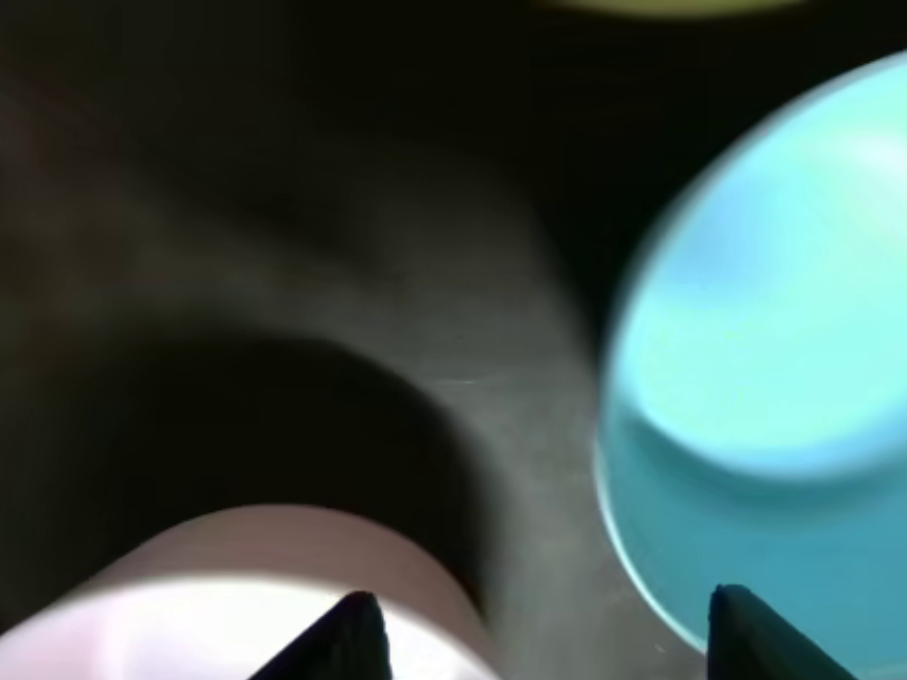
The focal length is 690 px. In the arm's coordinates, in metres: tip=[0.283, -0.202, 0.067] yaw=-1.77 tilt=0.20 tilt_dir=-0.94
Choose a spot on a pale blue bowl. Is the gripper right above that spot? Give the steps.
Pale blue bowl: pixel (903, 443)
Where the gripper would land: (489, 431)
Error right in the image ~ 0.101 m
Error up in the image ~ -0.003 m
Image right, in the arm's axes = (cos(yaw), sin(yaw)) = (cos(-1.77), sin(-1.77)) = (-0.198, -0.980)
Image up, in the arm's axes = (-sin(yaw), cos(yaw)) = (0.980, -0.198)
Move = error right * image right + error up * image up = 0.101 * (-0.198, -0.980) + (-0.003) * (0.980, -0.198) = (-0.023, -0.098) m
Goal = tip + move = (0.283, -0.202) + (-0.023, -0.098) = (0.260, -0.300) m
Length of the move = sqrt((-0.023)**2 + (-0.098)**2) = 0.101 m
Lined up (within 0.02 m)? 0.101 >= 0.02, so no
